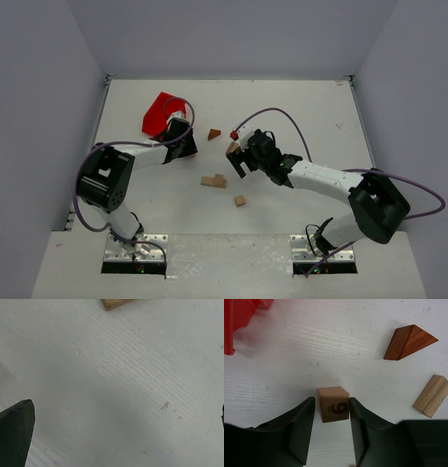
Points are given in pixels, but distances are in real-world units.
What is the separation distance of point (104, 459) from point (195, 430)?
0.073 metres

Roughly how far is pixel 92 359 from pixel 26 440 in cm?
10.6

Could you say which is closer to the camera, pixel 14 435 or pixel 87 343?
pixel 14 435

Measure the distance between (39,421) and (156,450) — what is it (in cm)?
8.9

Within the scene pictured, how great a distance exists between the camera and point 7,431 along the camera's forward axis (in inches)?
4.75

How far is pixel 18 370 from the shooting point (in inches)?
9.16

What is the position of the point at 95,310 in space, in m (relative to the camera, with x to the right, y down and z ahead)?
(-0.012, -0.054, 0.236)

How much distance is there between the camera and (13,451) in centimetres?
12.7

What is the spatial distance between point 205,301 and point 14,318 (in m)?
0.146

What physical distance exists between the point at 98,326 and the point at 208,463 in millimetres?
135

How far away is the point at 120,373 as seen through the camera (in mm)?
239

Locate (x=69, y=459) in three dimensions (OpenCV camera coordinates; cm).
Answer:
(-3.0, 5.6, 23.7)

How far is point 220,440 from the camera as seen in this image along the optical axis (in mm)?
246

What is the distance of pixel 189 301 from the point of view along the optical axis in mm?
242

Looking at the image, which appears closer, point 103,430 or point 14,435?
point 14,435

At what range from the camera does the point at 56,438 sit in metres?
0.236

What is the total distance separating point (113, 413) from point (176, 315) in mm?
90

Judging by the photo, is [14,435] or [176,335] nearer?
[14,435]

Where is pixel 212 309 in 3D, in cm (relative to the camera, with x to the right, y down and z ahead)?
(8.0, -5.8, 24.4)

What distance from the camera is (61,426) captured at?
236 millimetres

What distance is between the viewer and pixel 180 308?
24.2cm
